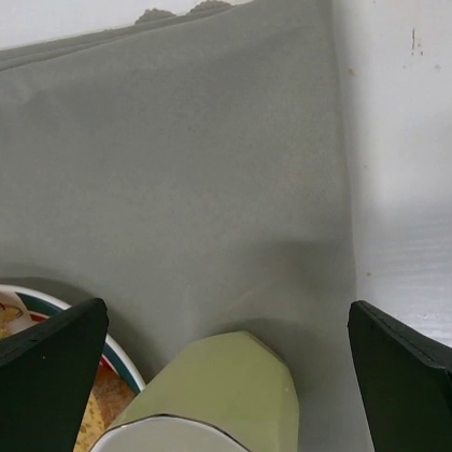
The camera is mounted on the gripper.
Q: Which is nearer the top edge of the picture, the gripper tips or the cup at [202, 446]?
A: the gripper tips
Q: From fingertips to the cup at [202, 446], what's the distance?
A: 5.1 centimeters
